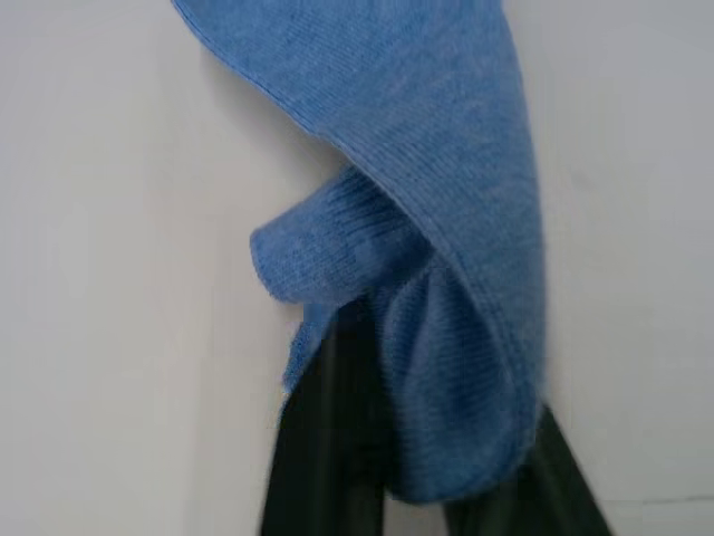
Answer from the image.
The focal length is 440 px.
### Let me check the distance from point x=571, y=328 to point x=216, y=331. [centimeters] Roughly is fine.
9 centimeters

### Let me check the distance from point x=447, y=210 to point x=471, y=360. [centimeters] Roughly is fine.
2 centimeters

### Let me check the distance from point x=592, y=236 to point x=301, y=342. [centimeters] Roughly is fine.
7 centimeters

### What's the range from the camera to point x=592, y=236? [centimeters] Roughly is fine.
Estimated at 10 centimeters.

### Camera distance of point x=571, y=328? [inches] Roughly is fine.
About 4 inches from the camera.

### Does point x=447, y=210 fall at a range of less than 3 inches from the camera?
yes

